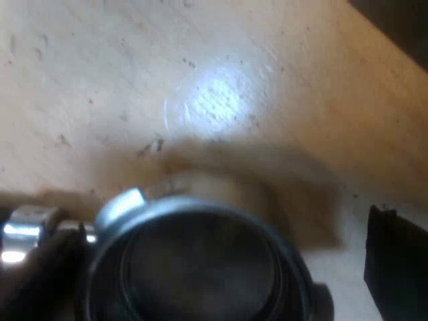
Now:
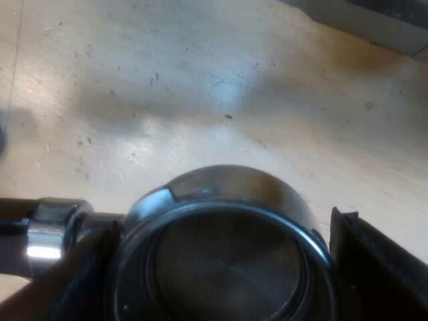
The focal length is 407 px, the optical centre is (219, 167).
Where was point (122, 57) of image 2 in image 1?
[101, 88]
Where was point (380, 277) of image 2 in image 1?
on the gripper
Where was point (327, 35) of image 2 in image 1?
out of view
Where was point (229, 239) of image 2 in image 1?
moved
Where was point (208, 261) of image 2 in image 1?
moved
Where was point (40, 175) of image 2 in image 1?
out of view
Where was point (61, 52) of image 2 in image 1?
out of view
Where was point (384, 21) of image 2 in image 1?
out of view
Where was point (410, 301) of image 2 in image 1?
on the gripper
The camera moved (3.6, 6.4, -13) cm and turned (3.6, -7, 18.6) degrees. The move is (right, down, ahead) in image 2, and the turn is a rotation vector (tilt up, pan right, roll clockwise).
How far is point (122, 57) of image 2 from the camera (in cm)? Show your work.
Same point in image 1: (101, 88)
Lens distortion: small
With the camera's turn undone = (101, 88) rotated by (-3.6, 7, -18.6) degrees = (139, 148)
Disparity in y = 148 - 57 = 91 px
Pixels from centre = 148 - 167 = -19 px
Depth = (focal length · move down - pixels from centre · move ahead) / disparity = (407 · 6.4 - (-19) · (-13)) / 91 = (2604.8 - 247) / 91 = 2357.8 / 91 = 25.9 cm
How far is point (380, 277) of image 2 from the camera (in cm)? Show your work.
Same point in image 1: it moves with the camera, so can't triangulate
Estimated depth ≈ 8.7 cm
